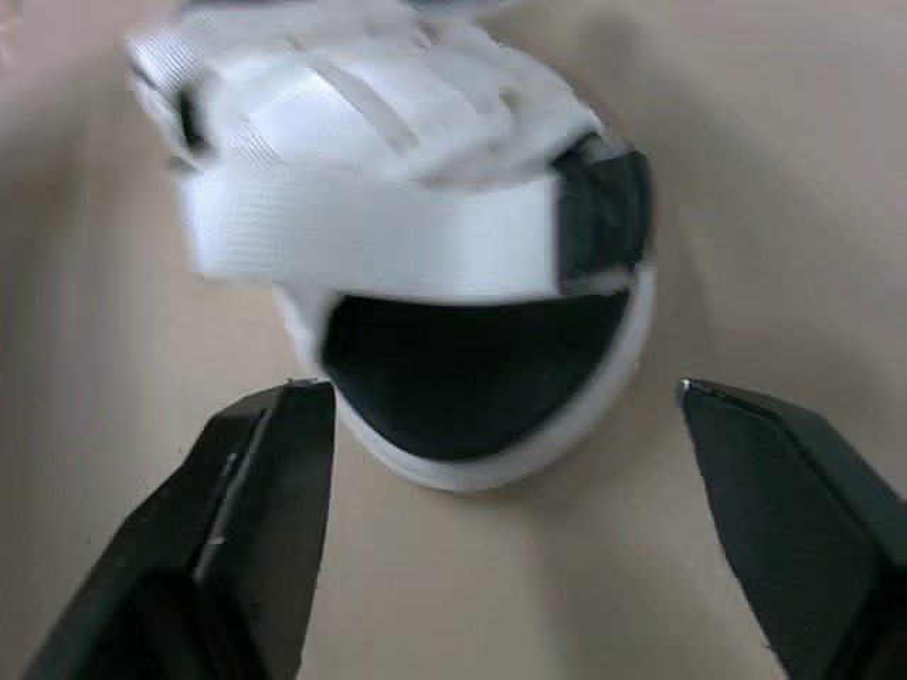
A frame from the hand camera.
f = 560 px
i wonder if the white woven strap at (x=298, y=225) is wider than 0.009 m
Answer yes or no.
yes

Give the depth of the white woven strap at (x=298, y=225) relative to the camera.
approximately 9.4 cm

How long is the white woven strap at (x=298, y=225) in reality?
approximately 6.3 cm

